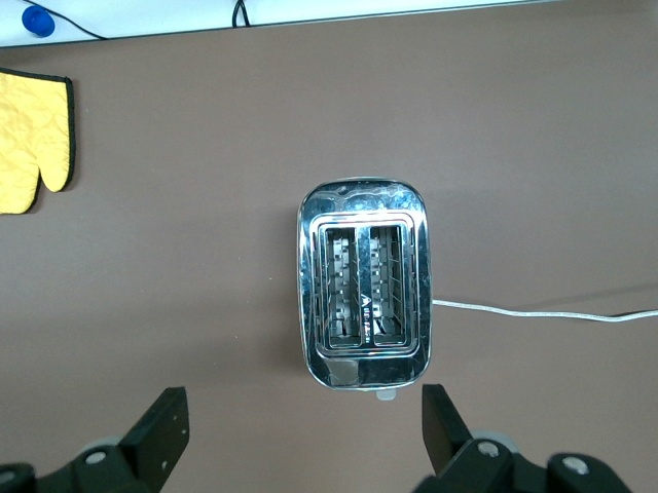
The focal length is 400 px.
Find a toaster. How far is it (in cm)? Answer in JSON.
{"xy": [362, 282], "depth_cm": 46.1}
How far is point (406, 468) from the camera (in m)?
0.641
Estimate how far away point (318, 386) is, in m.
0.640
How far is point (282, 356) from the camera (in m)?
0.640
